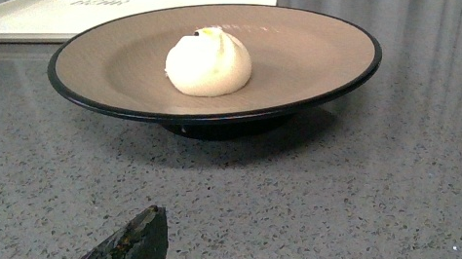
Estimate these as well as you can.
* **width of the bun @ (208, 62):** 5.7 cm
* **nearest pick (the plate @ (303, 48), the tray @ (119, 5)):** The plate
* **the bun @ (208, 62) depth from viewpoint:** 24.5 cm
